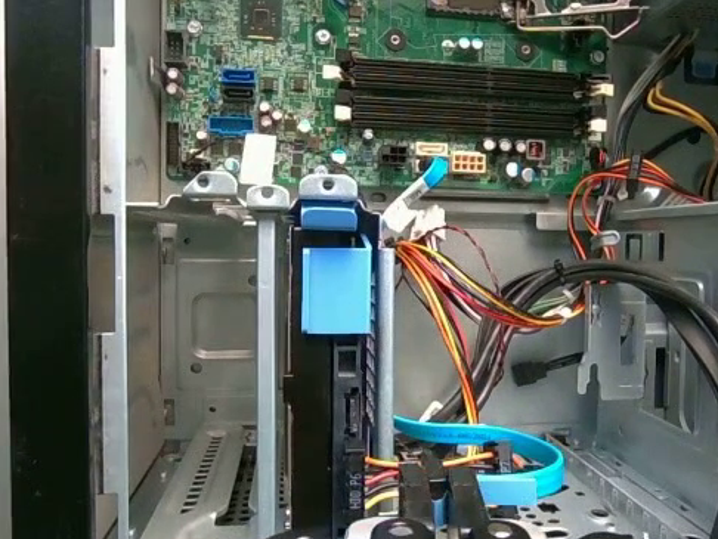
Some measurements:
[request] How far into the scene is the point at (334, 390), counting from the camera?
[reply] 182 mm.
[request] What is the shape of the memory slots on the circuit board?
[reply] The memory slots are long, narrow and straight.
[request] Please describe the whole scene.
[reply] The interior of a metal computer case is visible, with a green circuit board carrying black memory slots along the top. A black drive assembly with blue plastic parts stands upright near the centre, beside grey metal brackets. Multicoloured wires, black cables and a bright blue flat cable run through the right side, and parts of a black gripper appear at the bottom edge.
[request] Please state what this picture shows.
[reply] The picture shows the inside of an open computer case, with a green circuit board, a drive bay and bundles of cables.
